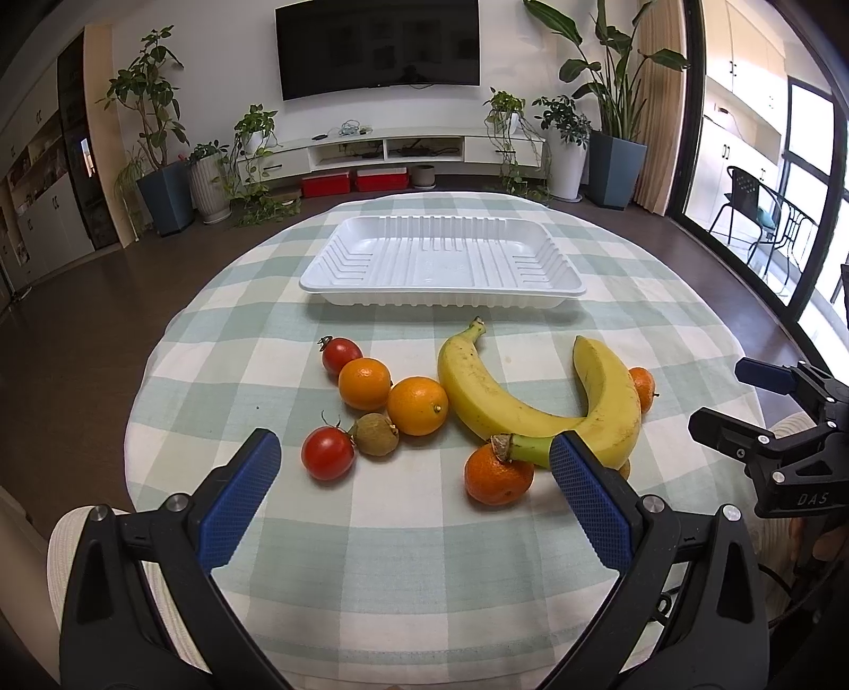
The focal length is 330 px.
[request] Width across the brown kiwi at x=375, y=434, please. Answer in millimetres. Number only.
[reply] 30
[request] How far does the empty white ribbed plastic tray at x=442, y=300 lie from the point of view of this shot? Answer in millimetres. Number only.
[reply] 321
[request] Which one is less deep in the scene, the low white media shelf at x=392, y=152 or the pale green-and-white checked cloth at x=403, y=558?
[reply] pale green-and-white checked cloth
